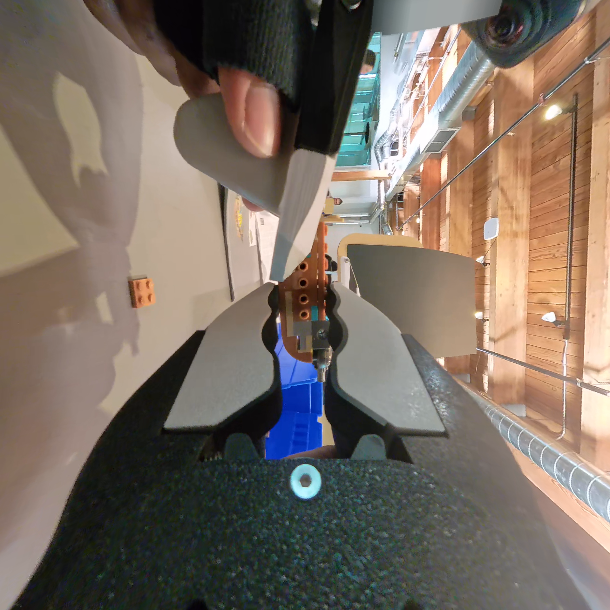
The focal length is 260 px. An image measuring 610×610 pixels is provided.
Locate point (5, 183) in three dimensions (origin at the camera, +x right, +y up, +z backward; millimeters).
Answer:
(-103, 42, -88)

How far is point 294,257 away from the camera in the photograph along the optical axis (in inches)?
4.40

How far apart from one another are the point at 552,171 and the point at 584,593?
147.26 inches

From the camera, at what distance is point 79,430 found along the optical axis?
0.377 ft

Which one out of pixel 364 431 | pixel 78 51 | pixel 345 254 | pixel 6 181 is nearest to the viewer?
pixel 364 431

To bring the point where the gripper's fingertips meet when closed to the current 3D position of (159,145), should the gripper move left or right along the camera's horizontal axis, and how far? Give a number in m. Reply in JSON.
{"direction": "left", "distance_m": 0.097}

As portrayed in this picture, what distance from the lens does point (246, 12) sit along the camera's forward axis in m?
0.068

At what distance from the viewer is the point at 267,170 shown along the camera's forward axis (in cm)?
9.5

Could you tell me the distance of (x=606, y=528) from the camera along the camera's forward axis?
5.876 feet

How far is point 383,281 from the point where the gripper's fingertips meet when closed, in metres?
0.537

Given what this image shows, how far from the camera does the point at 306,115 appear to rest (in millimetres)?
83

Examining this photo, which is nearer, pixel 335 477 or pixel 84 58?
pixel 335 477

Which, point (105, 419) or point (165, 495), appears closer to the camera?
point (165, 495)

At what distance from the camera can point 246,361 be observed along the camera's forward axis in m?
0.081

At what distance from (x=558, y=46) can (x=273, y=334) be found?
4.587m

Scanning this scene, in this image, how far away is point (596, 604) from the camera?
1.757 metres

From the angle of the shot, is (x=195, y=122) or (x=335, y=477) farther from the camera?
(x=195, y=122)

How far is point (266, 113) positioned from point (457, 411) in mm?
104

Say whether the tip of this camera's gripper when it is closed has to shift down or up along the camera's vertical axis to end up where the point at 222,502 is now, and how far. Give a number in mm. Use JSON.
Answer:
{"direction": "down", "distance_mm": 45}

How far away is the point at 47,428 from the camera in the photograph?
101 millimetres

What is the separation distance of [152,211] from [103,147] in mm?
41

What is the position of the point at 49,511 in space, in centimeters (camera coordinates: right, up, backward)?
(-10.2, -8.2, -10.2)

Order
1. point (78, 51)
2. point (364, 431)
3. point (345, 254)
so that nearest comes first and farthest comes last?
point (364, 431) → point (78, 51) → point (345, 254)

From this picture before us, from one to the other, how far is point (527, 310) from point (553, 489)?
1.920 meters

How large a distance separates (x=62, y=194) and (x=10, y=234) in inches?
1.12

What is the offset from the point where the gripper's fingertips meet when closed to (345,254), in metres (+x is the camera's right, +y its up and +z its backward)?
(0.101, 0.116, -0.486)

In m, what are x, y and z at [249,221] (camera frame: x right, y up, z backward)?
(-0.079, 0.119, -0.365)
